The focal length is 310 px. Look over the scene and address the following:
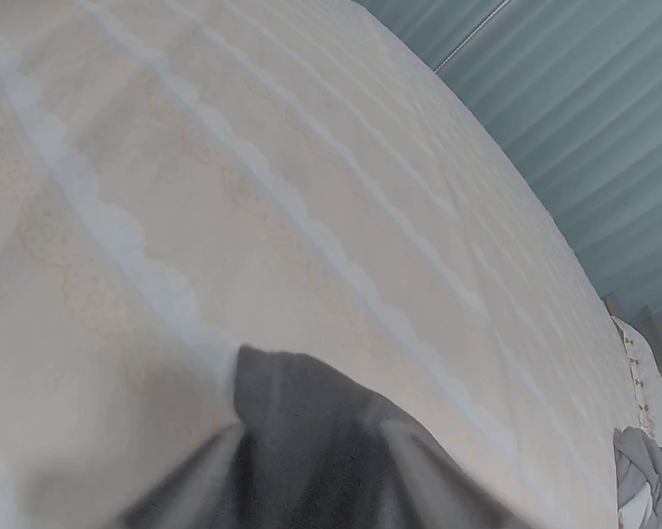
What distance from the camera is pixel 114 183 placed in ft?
0.32

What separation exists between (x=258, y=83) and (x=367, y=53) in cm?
33.7

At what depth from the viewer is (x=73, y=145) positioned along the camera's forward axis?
3.62 inches

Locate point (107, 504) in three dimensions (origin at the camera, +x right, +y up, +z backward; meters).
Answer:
(-0.056, -0.062, -0.054)

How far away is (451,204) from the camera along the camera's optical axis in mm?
284

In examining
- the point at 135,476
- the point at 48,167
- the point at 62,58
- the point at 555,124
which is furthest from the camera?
the point at 555,124

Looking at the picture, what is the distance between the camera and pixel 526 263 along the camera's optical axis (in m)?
0.38

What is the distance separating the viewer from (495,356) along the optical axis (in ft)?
0.66

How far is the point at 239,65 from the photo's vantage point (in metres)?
0.19

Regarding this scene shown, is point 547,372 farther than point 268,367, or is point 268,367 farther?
point 547,372

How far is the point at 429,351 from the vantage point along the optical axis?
16.0 centimetres

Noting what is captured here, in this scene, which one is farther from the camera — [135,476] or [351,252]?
[351,252]

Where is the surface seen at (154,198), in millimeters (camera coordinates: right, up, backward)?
(-67, 26, -105)

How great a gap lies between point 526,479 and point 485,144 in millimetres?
705

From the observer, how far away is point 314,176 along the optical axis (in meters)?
0.17

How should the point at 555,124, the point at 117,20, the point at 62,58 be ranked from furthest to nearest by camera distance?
the point at 555,124
the point at 117,20
the point at 62,58

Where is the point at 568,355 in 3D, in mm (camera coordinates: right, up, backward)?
(307, -114, -333)

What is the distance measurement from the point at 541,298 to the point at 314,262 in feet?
1.16

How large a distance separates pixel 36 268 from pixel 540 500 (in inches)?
12.14

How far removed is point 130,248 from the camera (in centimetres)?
9.1

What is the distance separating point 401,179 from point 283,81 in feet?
0.39

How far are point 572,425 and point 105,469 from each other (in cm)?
38.8

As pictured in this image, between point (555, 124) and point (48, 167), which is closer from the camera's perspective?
point (48, 167)
